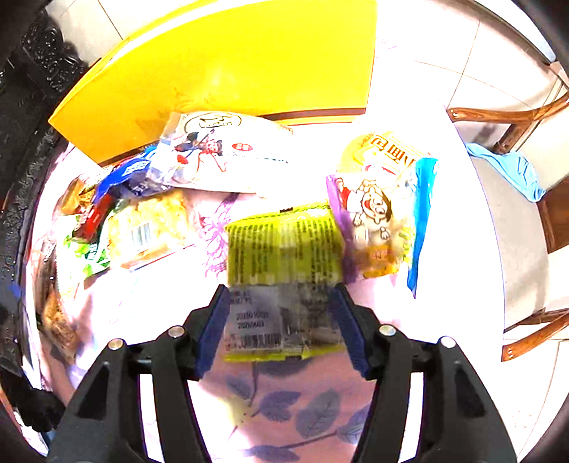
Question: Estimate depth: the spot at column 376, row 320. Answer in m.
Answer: 0.082 metres

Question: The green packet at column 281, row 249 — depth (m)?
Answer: 0.134 metres

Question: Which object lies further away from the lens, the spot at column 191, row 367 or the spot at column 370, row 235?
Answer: the spot at column 370, row 235

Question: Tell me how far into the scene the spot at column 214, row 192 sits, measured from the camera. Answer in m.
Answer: 0.174 metres

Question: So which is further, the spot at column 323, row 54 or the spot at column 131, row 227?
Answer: the spot at column 131, row 227

